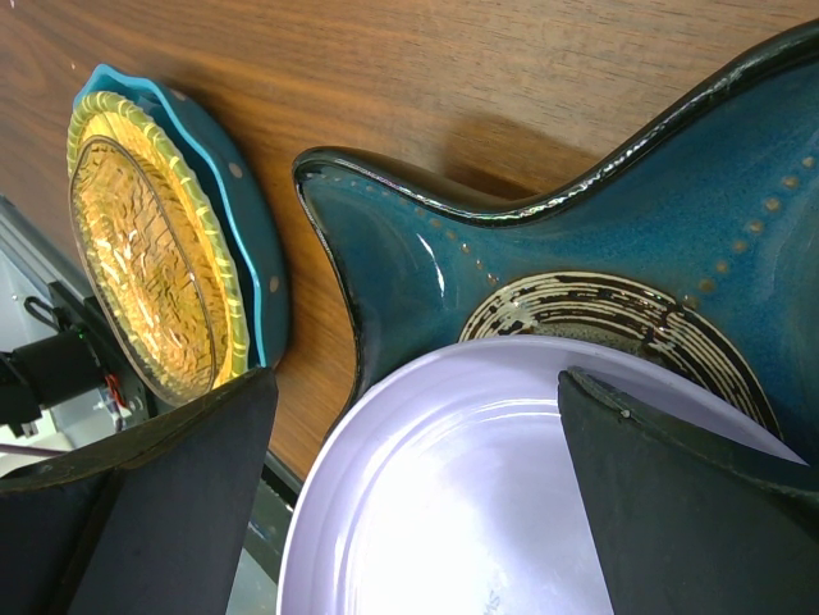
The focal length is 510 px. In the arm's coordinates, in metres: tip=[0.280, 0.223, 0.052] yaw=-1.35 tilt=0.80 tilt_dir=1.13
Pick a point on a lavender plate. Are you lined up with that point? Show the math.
Lavender plate: at (442, 505)
Spot straight below the gripper: (445, 357)
Offset right in the image ≈ 0.000 m
Offset up in the image ≈ -0.064 m
Image right, in the arm's axes = (cos(yaw), sin(yaw)) = (cos(-1.35), sin(-1.35)) = (0.219, -0.976)
Image up, in the arm's axes = (-sin(yaw), cos(yaw)) = (0.976, 0.219)
Move = offset right * image right + offset up * image up = 0.000 * (0.219, -0.976) + (-0.064) * (0.976, 0.219) = (-0.062, -0.014) m
New position = tip + move = (0.280, 0.223) + (-0.062, -0.014) = (0.218, 0.209) m
Length of the move = sqrt((-0.062)^2 + (-0.014)^2) = 0.064 m
Lined up (within 0.02 m)? 0.064 >= 0.02, so no
